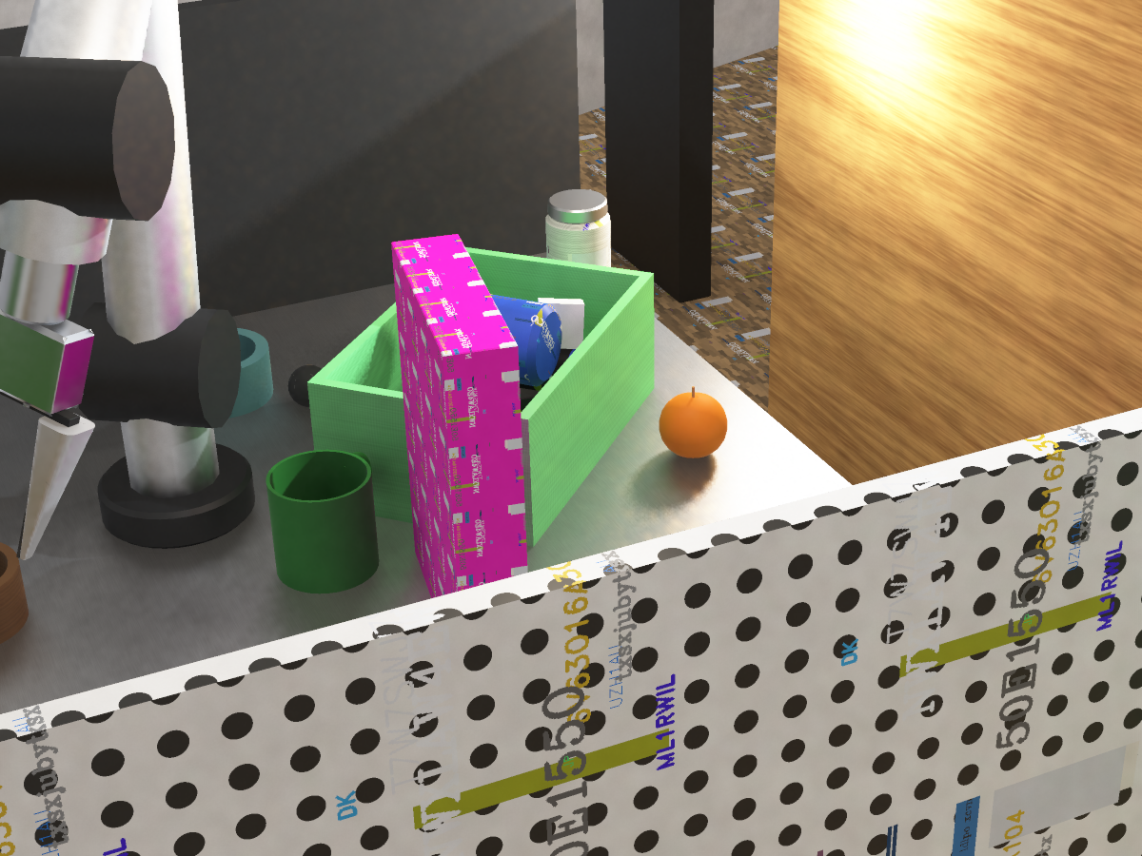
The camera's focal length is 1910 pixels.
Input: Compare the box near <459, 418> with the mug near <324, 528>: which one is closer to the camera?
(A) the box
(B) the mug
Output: A
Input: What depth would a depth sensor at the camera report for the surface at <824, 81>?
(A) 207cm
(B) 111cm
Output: A
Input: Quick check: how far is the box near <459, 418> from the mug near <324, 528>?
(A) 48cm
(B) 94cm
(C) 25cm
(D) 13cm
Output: C
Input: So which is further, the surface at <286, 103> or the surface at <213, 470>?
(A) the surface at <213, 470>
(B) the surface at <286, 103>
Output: B
